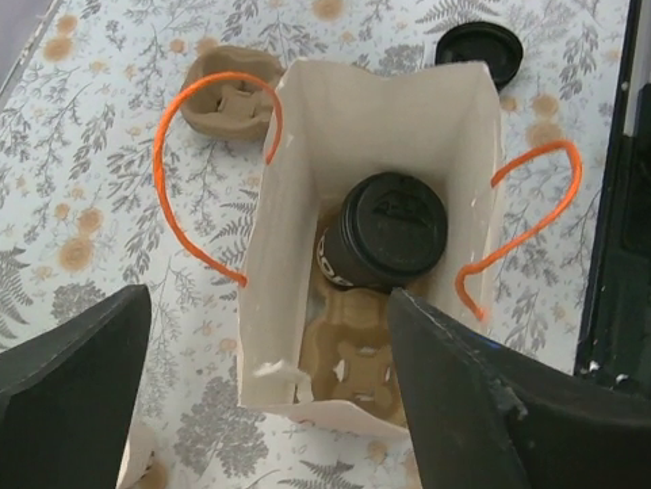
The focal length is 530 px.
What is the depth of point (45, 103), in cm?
66.6
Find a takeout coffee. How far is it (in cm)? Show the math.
Position in the image: (385, 239)
Endpoints: (341, 209), (433, 267)
Size in pixels = √((433 − 341)² + (267 − 209)²) = 109 px
Actual size ≈ 8.4 cm
Distance = focal length × actual size ÷ size in pixels = 530 × 8.4 ÷ 109 = 40.8 cm
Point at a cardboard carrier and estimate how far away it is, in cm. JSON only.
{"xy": [316, 366], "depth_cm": 48.4}
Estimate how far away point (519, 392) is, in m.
0.08
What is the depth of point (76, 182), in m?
0.62
